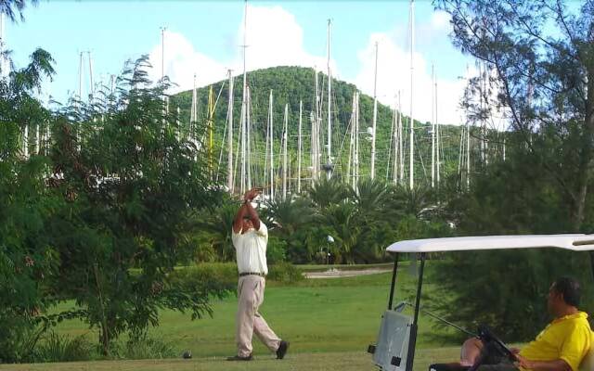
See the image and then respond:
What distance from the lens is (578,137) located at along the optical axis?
18.5 m

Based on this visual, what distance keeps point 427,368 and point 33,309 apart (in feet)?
21.4

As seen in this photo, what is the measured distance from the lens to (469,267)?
727 inches

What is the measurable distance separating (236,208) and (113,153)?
614 inches

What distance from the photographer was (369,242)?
145ft

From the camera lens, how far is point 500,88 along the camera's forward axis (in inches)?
776

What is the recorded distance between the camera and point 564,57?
1912cm

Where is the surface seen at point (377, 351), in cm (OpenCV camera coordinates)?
(63, 130, 800)

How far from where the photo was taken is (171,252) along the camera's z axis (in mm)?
16844

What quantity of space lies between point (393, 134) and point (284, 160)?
32.8ft

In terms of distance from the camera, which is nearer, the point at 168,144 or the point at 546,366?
the point at 546,366

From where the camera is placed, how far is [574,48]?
19109 mm

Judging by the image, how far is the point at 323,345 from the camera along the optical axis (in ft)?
59.6

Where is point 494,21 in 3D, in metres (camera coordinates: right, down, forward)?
(3.83, -3.18, 19.91)

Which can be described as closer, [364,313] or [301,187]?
[364,313]

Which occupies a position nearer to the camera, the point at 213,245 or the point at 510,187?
the point at 510,187

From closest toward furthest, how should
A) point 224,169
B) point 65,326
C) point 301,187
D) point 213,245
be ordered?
point 224,169
point 65,326
point 213,245
point 301,187

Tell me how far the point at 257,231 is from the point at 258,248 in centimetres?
23

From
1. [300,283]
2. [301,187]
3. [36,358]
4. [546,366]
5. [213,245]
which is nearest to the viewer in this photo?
[546,366]

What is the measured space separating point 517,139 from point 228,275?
13.1 metres

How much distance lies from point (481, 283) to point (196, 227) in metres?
5.18

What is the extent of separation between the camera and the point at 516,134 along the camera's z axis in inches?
760

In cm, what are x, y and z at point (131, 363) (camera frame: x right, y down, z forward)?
(-205, 220, 1266)
